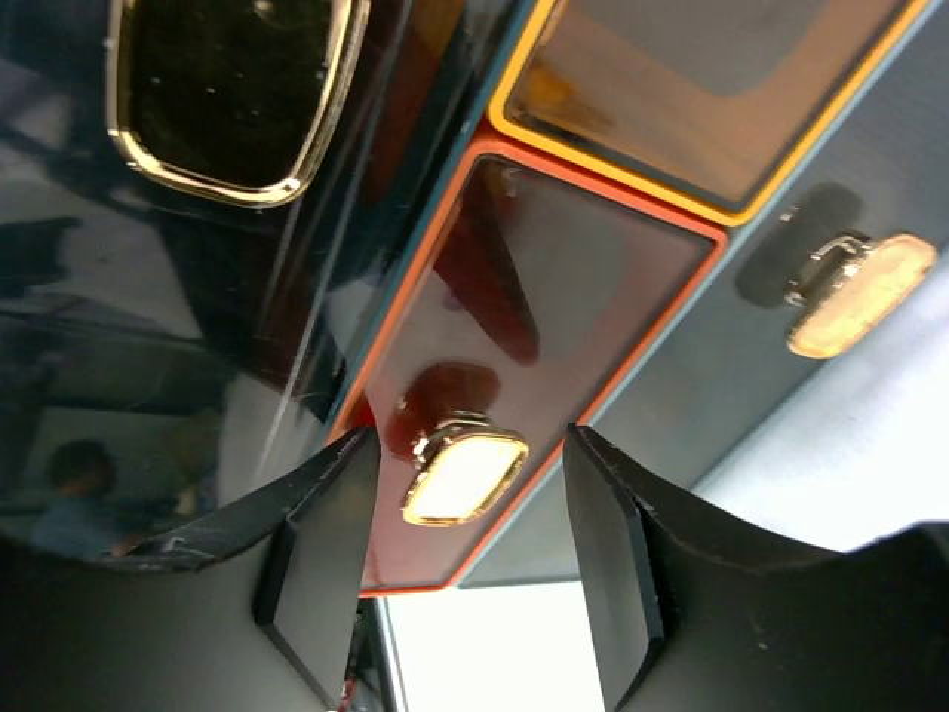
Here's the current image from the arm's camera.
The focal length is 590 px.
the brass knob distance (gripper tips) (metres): 0.013
